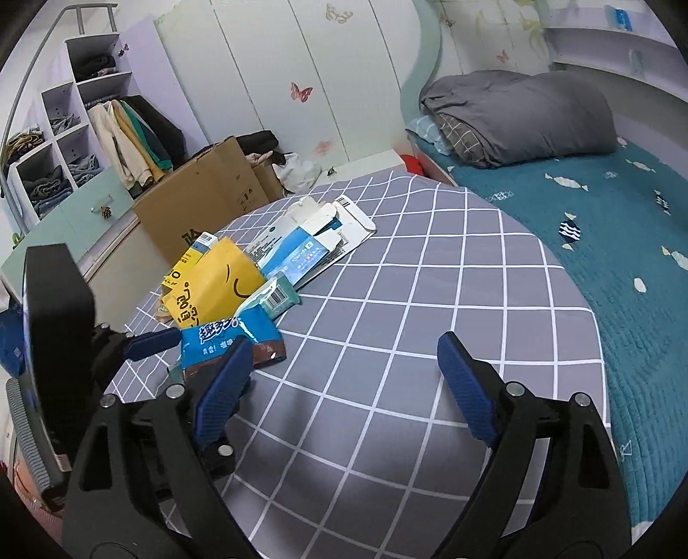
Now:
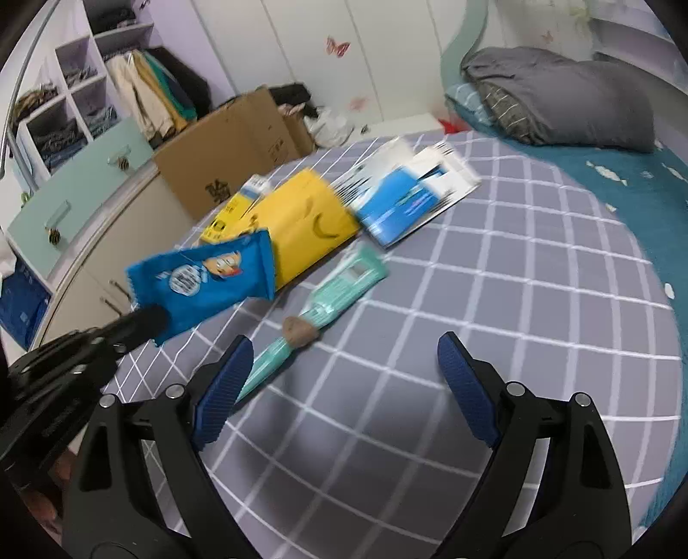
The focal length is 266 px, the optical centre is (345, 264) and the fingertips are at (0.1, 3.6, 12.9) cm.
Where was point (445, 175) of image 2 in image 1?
[341, 226]
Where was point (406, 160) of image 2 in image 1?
[310, 215]
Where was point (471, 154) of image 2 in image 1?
[387, 194]
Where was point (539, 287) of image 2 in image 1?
[423, 308]
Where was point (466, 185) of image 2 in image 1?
[363, 233]
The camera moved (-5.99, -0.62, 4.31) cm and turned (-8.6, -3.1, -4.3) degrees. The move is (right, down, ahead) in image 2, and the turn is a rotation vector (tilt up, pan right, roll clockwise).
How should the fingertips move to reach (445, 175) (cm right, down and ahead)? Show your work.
Same point in image 1: (341, 226)
Lens distortion: too large to triangulate
Depth by eye ≈ 20.5 cm
Right of the camera ≈ 8.5 cm
Down from the camera ≈ -7.6 cm
Offset = (right, down, depth) - fingertips = (8.5, -7.6, 20.5) - (0.1, 3.6, 12.9) = (8.4, -11.2, 7.6) cm
If I closed now, would that point be between the fingertips? no
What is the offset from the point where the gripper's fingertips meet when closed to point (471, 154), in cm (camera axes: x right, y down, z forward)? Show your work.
Same point in image 1: (387, 194)
Lens distortion: too large to triangulate
Depth by eye ≈ 24.4 cm
Right of the camera ≈ 13.5 cm
Down from the camera ≈ -11.8 cm
Offset = (right, down, depth) - fingertips = (13.5, -11.8, 24.4) - (0.1, 3.6, 12.9) = (13.4, -15.4, 11.5) cm
If I closed now, would that point be between the fingertips? no
